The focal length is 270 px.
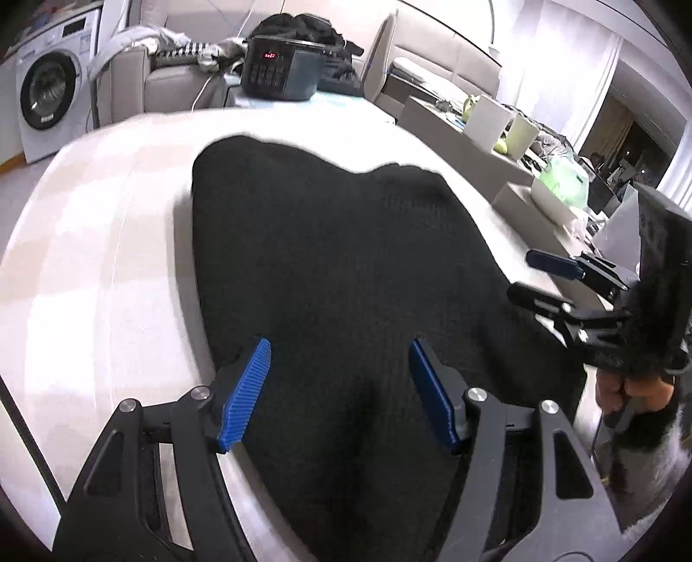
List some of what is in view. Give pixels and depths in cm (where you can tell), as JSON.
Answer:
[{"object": "green bag", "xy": [562, 182]}, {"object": "white table", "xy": [100, 268]}, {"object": "washing machine", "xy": [48, 87]}, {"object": "red display", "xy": [270, 55], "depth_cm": 60.7}, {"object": "black knitted garment", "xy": [329, 268], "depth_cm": 18.3}]

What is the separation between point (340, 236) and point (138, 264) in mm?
171

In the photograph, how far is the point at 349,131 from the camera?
441mm

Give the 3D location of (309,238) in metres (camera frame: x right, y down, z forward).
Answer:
(-0.023, -0.027, 0.191)

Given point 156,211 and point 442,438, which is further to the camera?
point 156,211

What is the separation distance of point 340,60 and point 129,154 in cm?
116.6

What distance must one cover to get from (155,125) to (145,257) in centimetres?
32.7

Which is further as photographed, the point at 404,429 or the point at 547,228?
the point at 547,228

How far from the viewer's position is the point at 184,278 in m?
0.180

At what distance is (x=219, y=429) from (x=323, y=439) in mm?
80

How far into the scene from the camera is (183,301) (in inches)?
6.64

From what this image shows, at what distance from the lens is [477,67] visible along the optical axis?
236.6 centimetres

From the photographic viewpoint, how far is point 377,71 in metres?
2.100

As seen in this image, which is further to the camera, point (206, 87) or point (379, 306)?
point (206, 87)

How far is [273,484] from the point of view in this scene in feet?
0.326

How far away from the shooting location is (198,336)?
0.157 meters

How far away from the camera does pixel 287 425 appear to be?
120mm

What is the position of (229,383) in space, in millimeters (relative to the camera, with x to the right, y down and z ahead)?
(-38, 36, 79)
